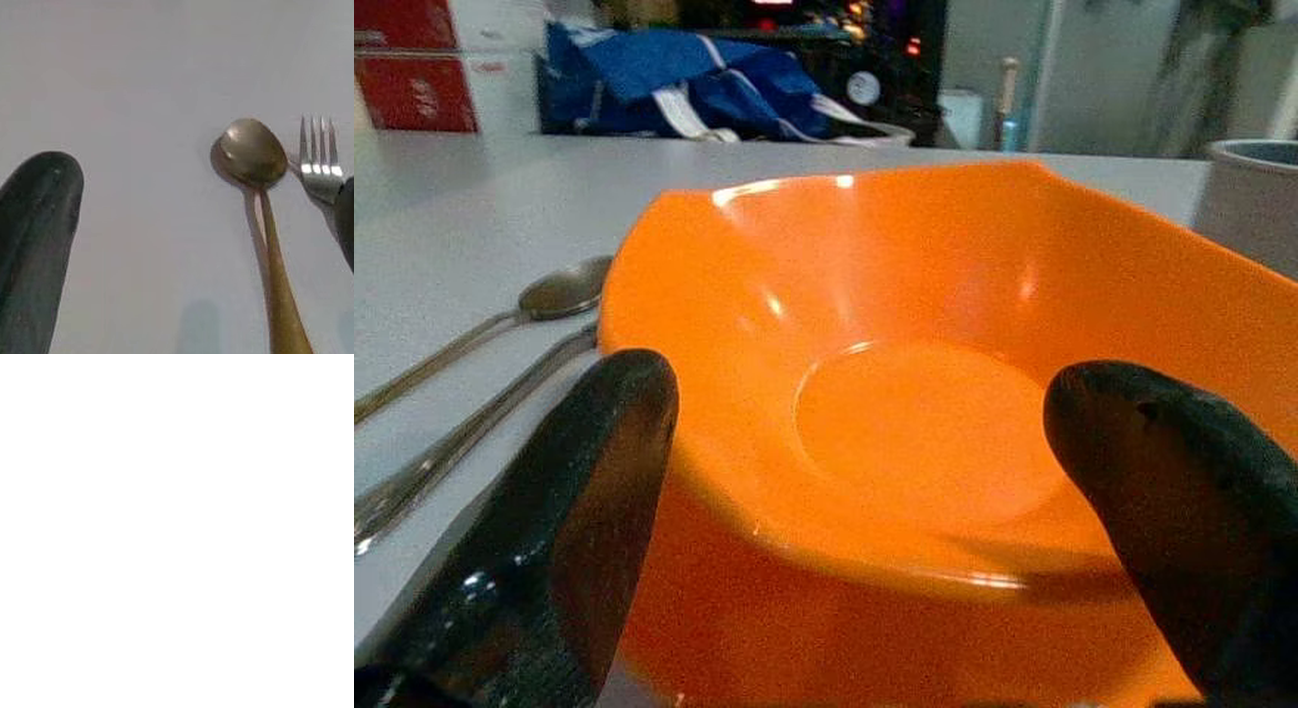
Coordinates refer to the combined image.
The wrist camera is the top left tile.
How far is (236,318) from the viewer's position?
7.70 inches

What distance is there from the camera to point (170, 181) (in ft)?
0.868

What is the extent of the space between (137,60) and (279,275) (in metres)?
0.237

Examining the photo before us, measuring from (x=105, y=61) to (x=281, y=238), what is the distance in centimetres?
21.9

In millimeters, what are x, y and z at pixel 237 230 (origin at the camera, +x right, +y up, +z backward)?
(29, -25, -239)

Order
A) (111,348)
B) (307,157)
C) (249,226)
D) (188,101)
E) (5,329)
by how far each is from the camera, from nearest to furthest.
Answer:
(5,329)
(111,348)
(249,226)
(307,157)
(188,101)

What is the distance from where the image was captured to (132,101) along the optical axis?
337 millimetres

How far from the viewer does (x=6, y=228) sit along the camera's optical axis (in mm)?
73

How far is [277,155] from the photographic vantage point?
0.294 meters

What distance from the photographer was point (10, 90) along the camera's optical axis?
1.085ft

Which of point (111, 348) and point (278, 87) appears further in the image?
point (278, 87)

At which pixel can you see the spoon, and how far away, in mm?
(272, 238), 236 mm

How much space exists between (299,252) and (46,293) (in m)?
0.168

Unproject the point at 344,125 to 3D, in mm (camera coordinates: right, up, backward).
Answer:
(115, 35, -345)

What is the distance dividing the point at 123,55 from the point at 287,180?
19.1 cm

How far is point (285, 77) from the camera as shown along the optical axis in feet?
1.327

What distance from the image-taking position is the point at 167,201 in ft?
0.821

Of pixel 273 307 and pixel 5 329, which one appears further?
pixel 273 307
